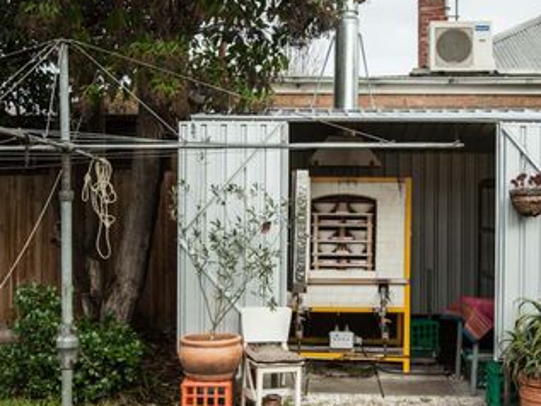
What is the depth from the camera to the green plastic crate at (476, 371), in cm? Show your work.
Opposite edges: (474, 350), (474, 391)
Physical size across the view: about 36.8 cm
Size in the image = 391 - 350 = 41 px
Focal length: about 710 px
Distance from the camera = focal length * physical size / size in the image = 710 * 36.8 / 41 = 637.3 cm
